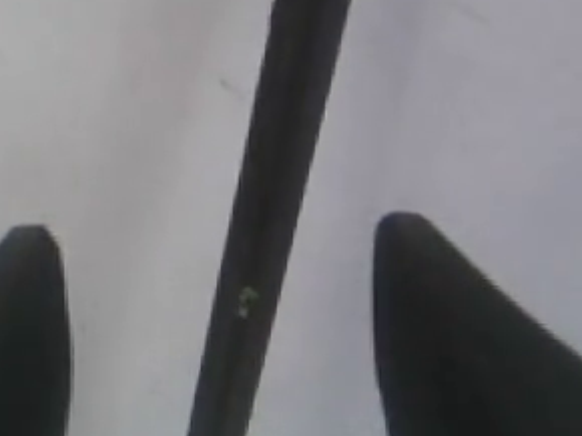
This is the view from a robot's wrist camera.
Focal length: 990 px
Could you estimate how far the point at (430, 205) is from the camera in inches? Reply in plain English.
7.0 inches or so.

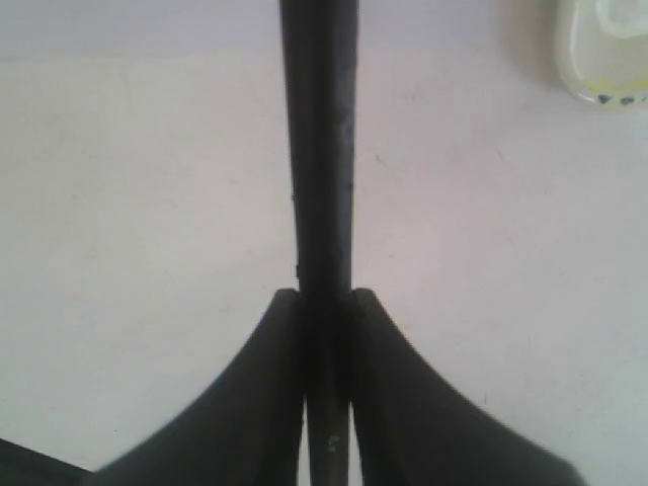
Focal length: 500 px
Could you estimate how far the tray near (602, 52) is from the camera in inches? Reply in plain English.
5.7 inches or so.

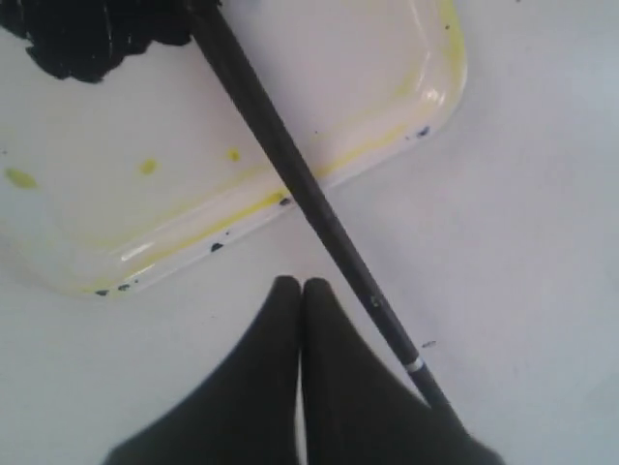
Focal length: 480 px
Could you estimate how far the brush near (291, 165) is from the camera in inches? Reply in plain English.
8.0 inches or so.

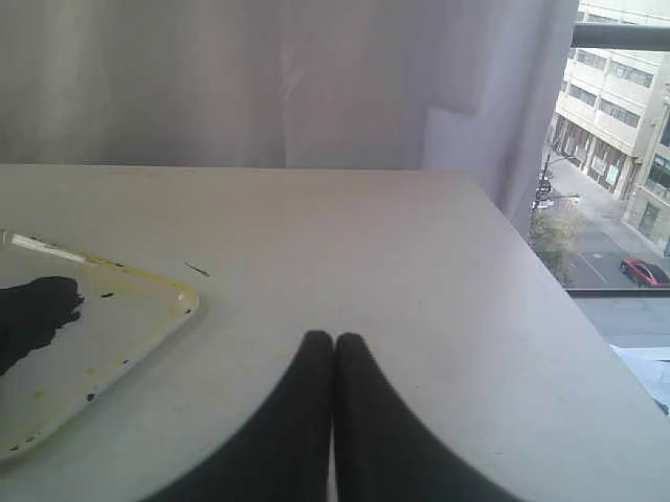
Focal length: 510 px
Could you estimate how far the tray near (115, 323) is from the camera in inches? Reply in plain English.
16.2 inches or so.

